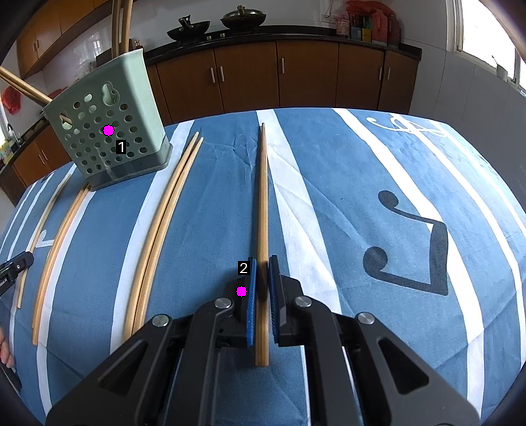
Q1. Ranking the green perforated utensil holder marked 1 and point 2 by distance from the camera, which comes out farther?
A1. the green perforated utensil holder marked 1

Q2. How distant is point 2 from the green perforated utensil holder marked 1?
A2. 210 millimetres

